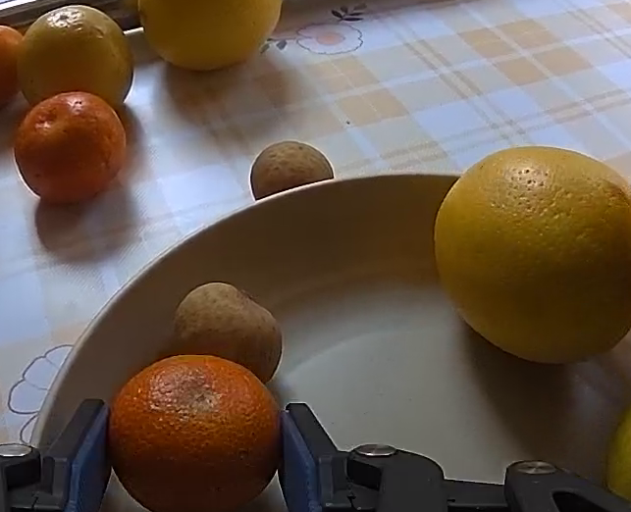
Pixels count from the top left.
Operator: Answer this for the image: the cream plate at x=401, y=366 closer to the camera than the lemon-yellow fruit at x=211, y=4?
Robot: Yes.
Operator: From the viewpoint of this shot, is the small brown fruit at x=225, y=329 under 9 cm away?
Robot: No.
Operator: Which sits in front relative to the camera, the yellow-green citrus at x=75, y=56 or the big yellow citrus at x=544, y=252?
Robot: The big yellow citrus.
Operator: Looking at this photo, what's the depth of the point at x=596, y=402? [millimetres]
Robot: 193 mm.
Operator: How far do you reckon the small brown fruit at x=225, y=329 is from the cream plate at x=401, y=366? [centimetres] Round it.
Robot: 5 cm.
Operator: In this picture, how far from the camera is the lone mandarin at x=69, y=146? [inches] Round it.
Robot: 9 in.
